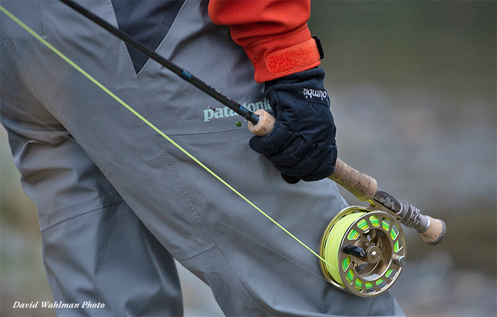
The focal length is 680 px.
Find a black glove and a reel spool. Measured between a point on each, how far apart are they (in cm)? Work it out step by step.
Black glove: pixel (300, 128), depth ≈ 75.0 cm
Reel spool: pixel (363, 251), depth ≈ 85.1 cm
Difference across the image ≈ 17.4 cm
Depth difference = 85.1 - 75.0 = 10.1 cm
Straight-line distance = √(difference across the image² + depth difference²) = √(17.4² + 10.1²) = 20.1 cm
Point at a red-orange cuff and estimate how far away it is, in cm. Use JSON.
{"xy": [284, 55], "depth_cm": 73.9}
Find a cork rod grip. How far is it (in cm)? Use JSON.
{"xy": [351, 179], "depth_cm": 86.1}
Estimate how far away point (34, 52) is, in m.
0.714
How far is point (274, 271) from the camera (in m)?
0.817
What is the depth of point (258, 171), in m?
0.788
